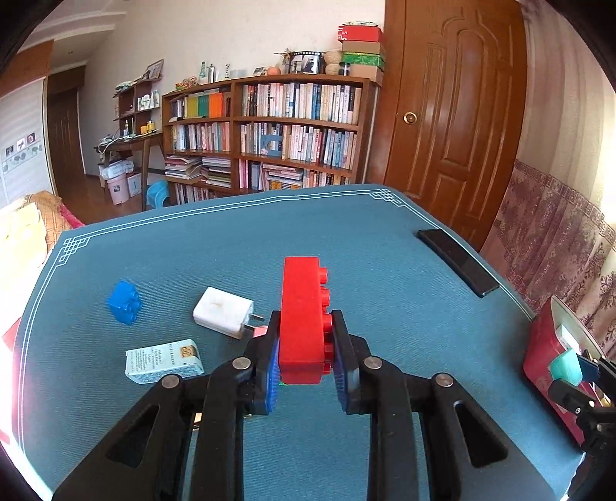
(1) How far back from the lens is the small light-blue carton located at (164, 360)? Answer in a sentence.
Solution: It's 0.150 m away.
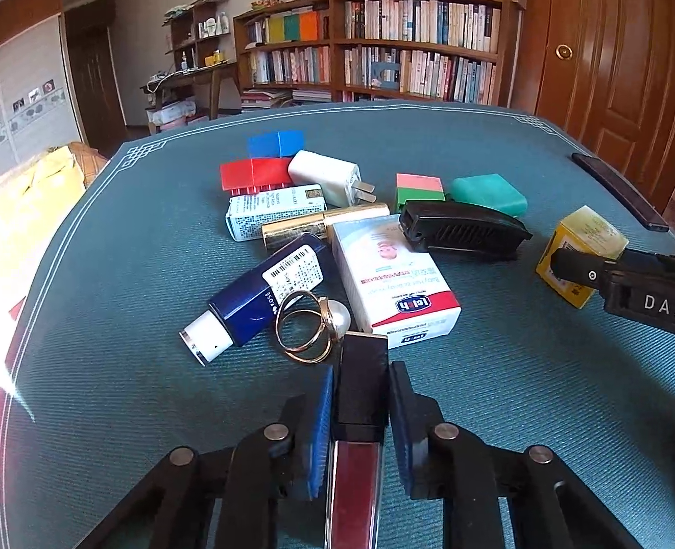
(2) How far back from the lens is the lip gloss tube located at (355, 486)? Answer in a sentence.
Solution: It's 0.086 m away.
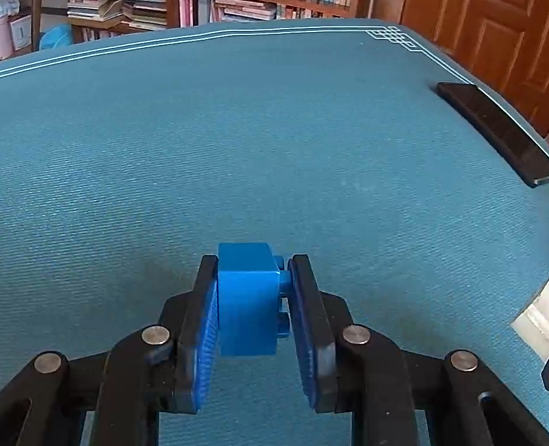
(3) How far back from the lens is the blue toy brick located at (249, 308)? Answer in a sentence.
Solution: It's 0.111 m away.
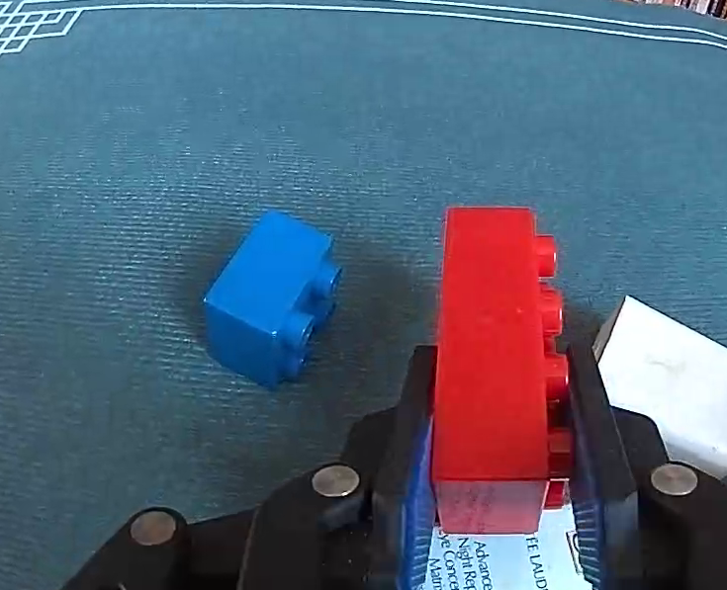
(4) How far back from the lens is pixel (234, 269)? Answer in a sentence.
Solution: It's 0.140 m away.
